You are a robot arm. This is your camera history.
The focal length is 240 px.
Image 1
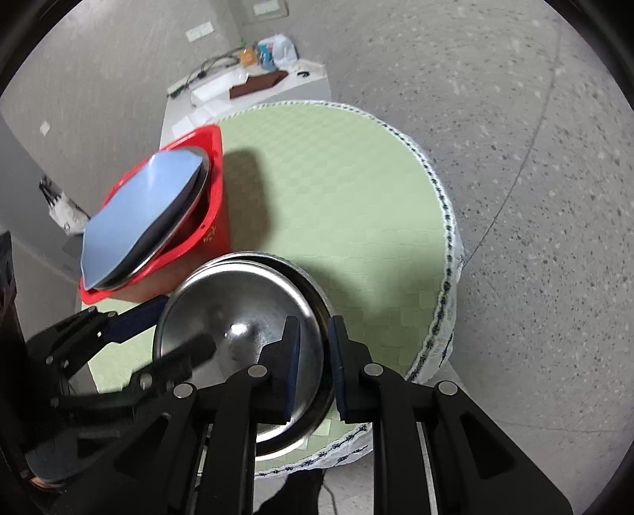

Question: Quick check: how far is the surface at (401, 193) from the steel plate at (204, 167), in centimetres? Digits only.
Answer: 19.6

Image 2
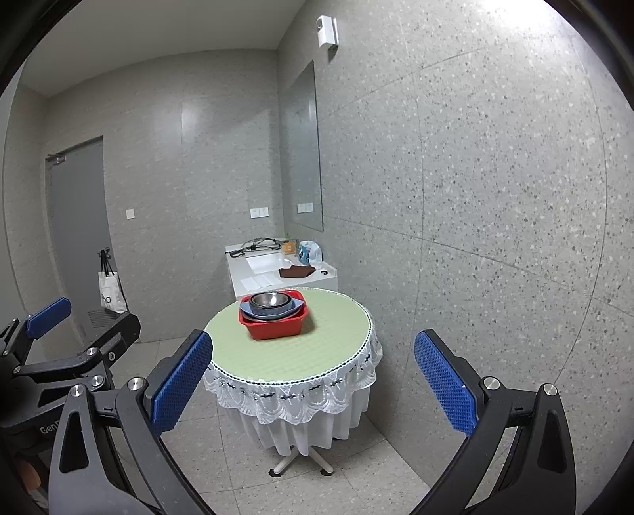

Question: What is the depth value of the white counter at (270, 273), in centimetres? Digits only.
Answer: 150.2

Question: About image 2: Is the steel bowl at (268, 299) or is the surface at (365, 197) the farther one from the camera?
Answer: surface at (365, 197)

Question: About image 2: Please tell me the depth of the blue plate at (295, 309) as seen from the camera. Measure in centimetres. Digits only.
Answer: 73.9

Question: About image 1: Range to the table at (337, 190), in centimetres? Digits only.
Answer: 25.7

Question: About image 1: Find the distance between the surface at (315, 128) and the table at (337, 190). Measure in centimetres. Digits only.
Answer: 14.0

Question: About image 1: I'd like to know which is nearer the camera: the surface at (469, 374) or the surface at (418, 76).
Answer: surface at (418, 76)

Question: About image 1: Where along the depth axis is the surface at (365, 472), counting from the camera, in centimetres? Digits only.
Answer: 73.3

